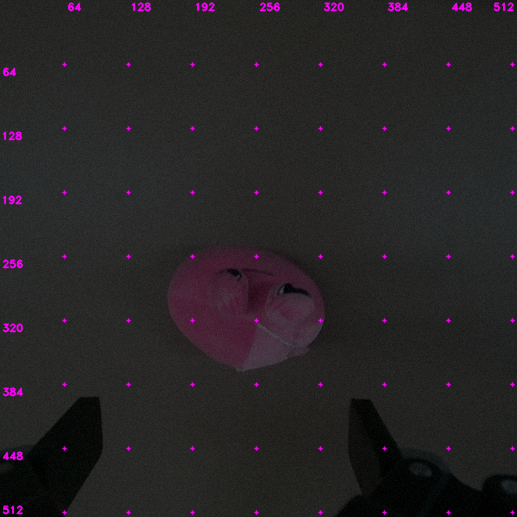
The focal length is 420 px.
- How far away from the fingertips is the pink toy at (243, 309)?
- 10.3in.
